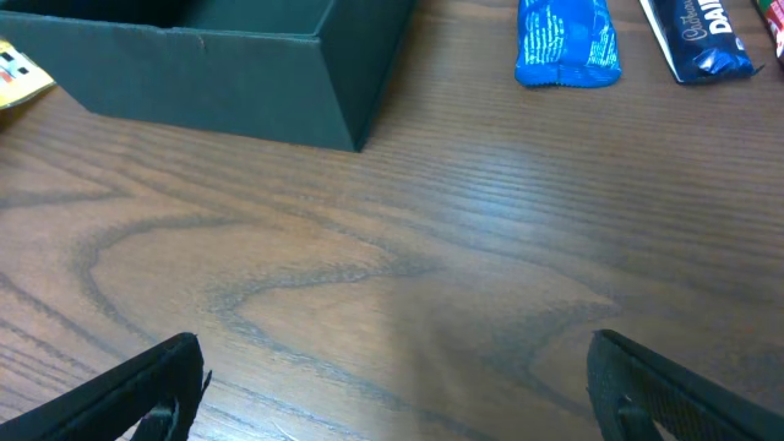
- how much do i slide the jaws over and up or down so they're lined up on the yellow packet
- 10.8 inches left, then 1.7 inches up.
- How much more forward travel do the fingers need to be level with the yellow packet?
- 9.4 inches.
